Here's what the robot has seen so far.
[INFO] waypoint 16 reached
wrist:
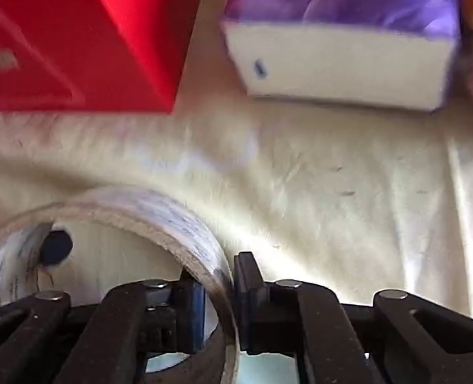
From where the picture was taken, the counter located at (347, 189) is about 20.9 centimeters away.
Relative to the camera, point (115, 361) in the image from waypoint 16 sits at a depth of 6.6 centimeters.
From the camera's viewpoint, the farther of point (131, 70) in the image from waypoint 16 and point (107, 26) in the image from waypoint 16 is point (131, 70) in the image from waypoint 16.
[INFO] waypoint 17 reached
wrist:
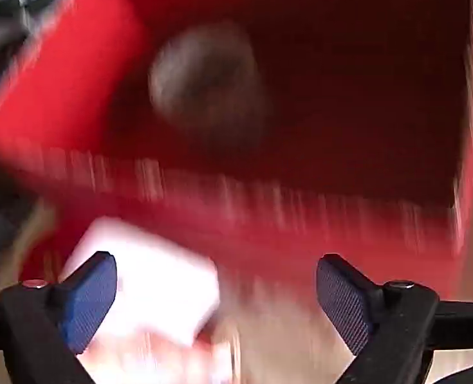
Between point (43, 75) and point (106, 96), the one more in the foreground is point (43, 75).
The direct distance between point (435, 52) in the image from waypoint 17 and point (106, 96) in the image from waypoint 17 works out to 26.0 centimeters.
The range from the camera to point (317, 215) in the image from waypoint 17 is 17.5 centimeters.
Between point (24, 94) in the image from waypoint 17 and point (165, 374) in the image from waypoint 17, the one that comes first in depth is point (165, 374) in the image from waypoint 17.
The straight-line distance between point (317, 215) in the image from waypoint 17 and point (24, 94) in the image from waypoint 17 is 23.1 centimeters.
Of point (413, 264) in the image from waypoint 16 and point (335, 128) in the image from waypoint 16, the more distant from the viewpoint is point (335, 128) in the image from waypoint 16.
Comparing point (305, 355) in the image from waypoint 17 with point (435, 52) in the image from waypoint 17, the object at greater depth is point (435, 52) in the image from waypoint 17.
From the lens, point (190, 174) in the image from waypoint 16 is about 22.8 centimeters away.
